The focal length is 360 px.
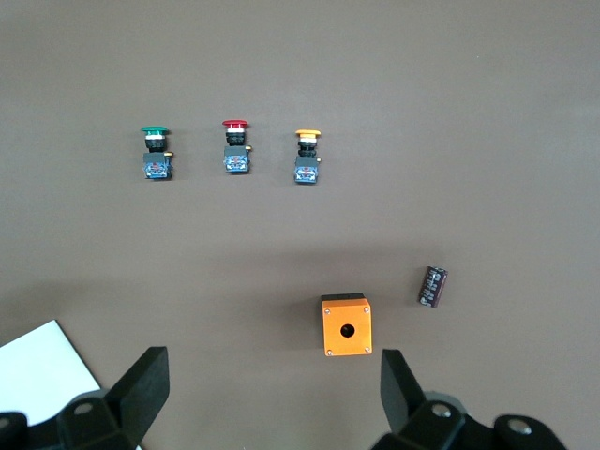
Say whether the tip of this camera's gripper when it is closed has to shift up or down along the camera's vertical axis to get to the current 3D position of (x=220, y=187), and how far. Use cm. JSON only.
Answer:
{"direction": "up", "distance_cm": 12.2}

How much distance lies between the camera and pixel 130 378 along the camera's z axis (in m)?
0.12

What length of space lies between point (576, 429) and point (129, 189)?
34.56 inches

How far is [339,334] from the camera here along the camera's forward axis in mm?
557

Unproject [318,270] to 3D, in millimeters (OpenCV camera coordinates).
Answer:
(26, 73, 604)

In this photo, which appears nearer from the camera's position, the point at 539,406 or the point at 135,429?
the point at 135,429

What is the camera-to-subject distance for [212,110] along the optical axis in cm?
57.0

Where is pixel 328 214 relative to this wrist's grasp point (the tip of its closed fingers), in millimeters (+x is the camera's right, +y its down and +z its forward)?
(53, -80, 428)

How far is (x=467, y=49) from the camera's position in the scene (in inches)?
22.00

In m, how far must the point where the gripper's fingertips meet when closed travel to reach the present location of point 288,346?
0.48

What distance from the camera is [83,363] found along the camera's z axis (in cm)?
62.3

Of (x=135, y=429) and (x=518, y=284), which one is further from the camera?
(x=518, y=284)

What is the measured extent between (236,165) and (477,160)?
384 mm

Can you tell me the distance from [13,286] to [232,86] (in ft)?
1.63

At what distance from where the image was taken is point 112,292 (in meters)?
0.61

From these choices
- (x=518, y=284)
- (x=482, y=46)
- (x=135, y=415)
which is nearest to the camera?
(x=135, y=415)

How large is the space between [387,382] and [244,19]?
573 mm

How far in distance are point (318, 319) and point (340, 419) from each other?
0.19 m

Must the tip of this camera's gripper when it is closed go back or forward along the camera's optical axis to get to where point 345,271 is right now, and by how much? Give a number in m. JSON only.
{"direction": "forward", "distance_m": 0.441}

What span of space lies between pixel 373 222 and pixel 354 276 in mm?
94

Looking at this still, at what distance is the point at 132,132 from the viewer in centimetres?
57.5

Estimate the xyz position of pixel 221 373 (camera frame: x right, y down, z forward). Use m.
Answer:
(-0.140, 0.256, 0.628)

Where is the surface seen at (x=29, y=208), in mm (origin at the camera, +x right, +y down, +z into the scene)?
(-448, -29, 590)

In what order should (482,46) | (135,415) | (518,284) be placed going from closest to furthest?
(135,415) → (482,46) → (518,284)

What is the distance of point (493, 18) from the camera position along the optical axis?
1.814ft

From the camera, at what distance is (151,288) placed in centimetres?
60.8
